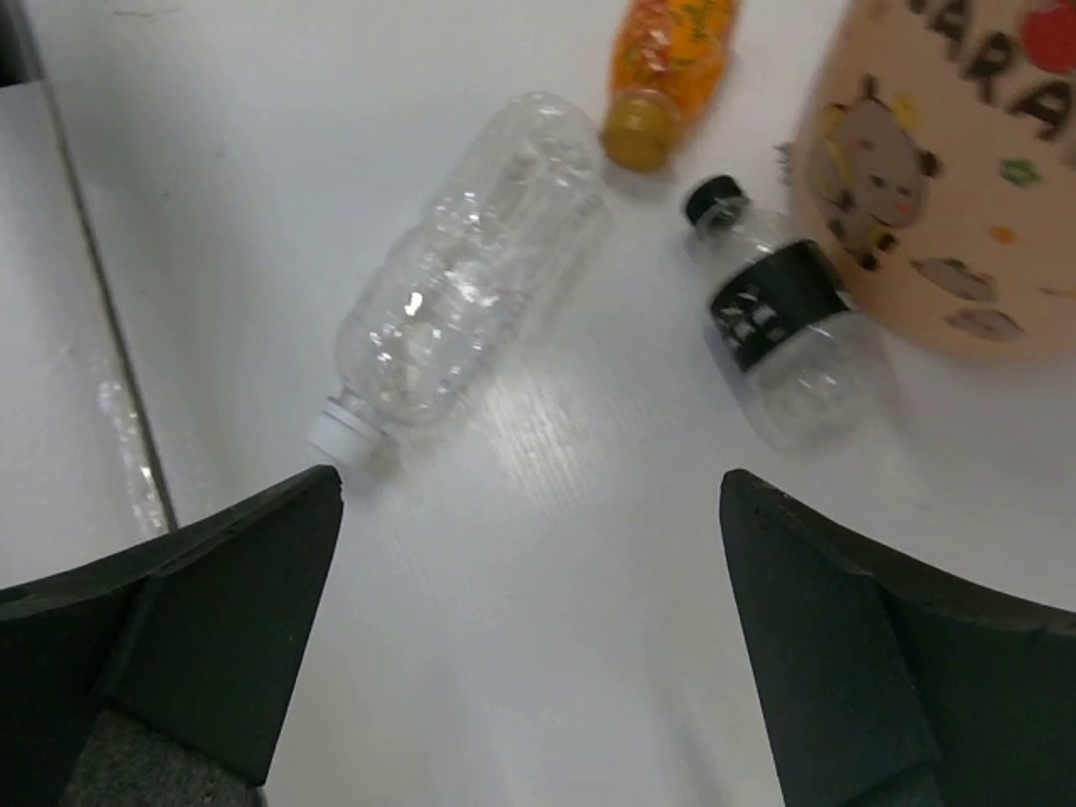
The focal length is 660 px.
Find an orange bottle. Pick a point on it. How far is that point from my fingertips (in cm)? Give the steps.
Where the fingertips would meet: pixel (527, 483), depth ≈ 14.9 cm
Orange bottle: pixel (669, 54), depth ≈ 34.3 cm
Ahead = object depth − fingertip depth = 34.3 − 14.9 = 19.4 cm
Right of the fingertips ≈ 6.7 cm
Down from the fingertips ≈ -19.9 cm
Distance = √(ahead² + right² + down²) = √(19.4² + 6.7² + (-19.9)²) = 28.6 cm
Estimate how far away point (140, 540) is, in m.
0.322
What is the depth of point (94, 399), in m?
0.343
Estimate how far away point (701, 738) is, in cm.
29.8
